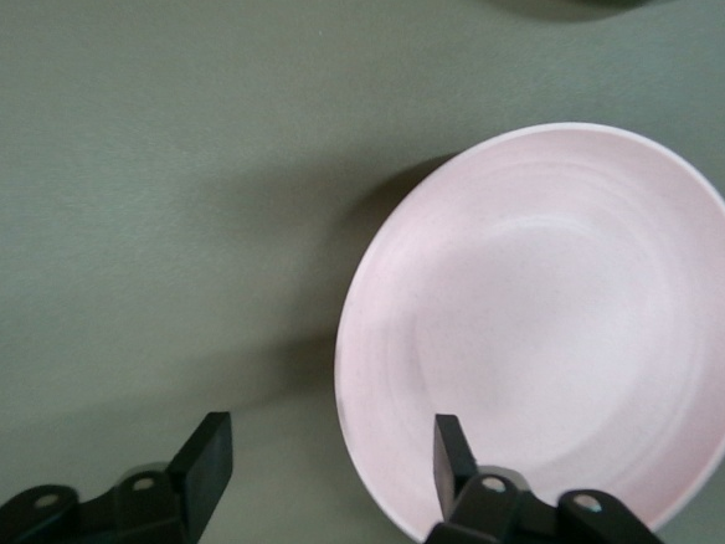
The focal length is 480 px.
Is pixel (332, 467) less than 130 millimetres out from the lens?
Options: No | Yes
-> No
Looking at this photo, is pixel (608, 501) or pixel (502, 335) farther from where the picture was taken?
Options: pixel (502, 335) | pixel (608, 501)
-> pixel (502, 335)
Not the pixel distance, the real one: how far is pixel (564, 211) from pixel (608, 501)?
Options: 147 millimetres | 91 millimetres | 35 millimetres | 57 millimetres
-> 147 millimetres
Report the depth value at pixel (191, 162).
Options: 285 millimetres | 200 millimetres
-> 200 millimetres
Tell me if pixel (662, 404) is beyond 100 millimetres from the camera.
Options: No | Yes
-> Yes
depth from camera for pixel (564, 211)
Options: 54 millimetres | 110 millimetres | 453 millimetres | 223 millimetres
-> 223 millimetres
How far is pixel (309, 154) from where the picture was taken?
Options: 906 millimetres | 433 millimetres | 207 millimetres
-> 207 millimetres
